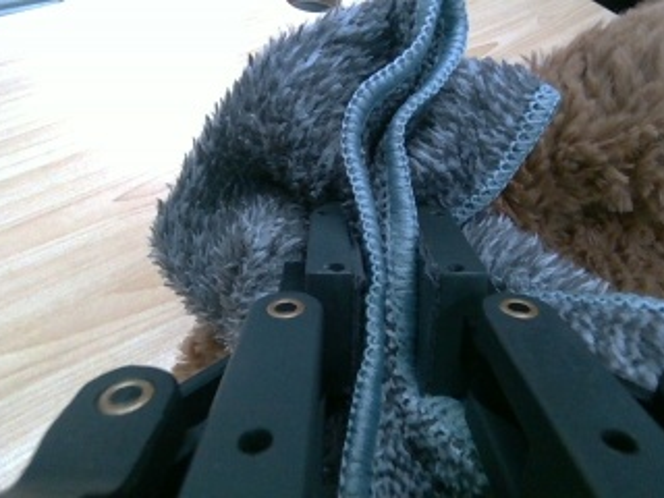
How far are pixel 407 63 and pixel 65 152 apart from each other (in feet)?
0.810

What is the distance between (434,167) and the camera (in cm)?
11.0

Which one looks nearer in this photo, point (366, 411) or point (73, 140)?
point (366, 411)

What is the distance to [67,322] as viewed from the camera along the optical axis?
0.216m

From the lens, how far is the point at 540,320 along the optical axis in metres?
0.071

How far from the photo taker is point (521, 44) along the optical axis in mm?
380

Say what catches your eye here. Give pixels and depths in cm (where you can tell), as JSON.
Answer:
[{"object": "grey fleece cloth", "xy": [366, 146], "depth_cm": 10.4}, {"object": "brown plush toy", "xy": [656, 164]}]

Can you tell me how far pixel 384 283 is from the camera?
3.70 inches

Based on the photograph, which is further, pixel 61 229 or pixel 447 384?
pixel 61 229

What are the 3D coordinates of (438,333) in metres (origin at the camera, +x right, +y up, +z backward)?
(0.020, -0.016, -0.083)

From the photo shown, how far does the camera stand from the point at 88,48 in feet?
1.090

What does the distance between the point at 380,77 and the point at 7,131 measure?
277 mm

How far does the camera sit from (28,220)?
0.808 ft

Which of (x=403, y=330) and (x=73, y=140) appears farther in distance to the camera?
(x=73, y=140)

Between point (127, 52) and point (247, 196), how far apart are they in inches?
10.93

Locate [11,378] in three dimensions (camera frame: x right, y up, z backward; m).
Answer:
(-0.139, -0.057, -0.200)

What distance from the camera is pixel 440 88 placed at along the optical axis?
109mm

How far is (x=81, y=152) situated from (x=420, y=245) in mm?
255
